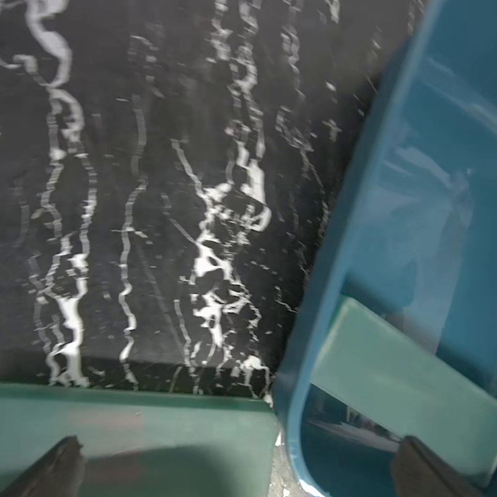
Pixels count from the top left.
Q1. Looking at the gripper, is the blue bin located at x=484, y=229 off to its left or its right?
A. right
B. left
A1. A. right

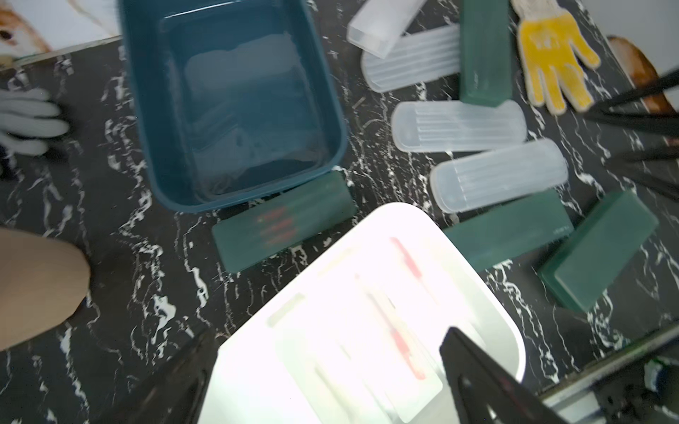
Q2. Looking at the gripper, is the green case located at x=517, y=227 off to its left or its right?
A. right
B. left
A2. A. right

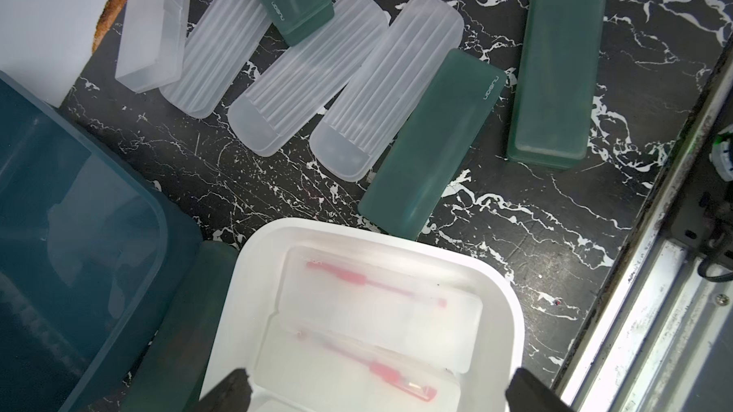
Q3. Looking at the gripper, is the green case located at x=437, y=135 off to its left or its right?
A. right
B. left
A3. A. right

